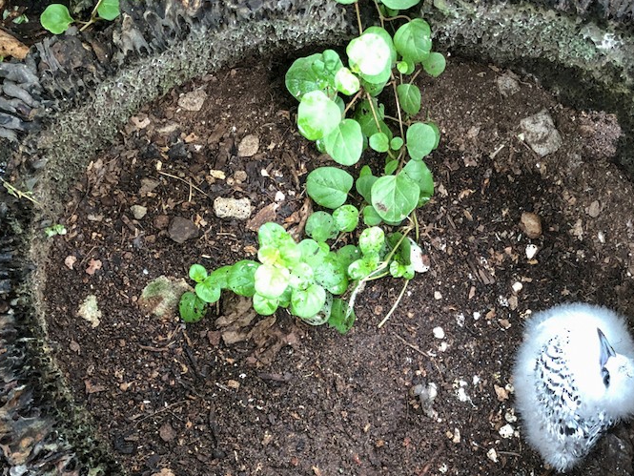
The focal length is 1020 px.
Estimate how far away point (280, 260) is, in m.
0.84
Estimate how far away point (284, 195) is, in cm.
98.2
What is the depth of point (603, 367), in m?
1.03
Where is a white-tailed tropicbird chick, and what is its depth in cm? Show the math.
Location: (578, 380)
Endpoints: (551, 465), (601, 306)
Apparent size = sqrt((601 - 551)^2 + (465 - 306)^2) = 167 px
Actual size: about 16.9 cm
Distance = focal length * actual size / apparent size = 1020 * 16.9 / 167 = 103.2 cm
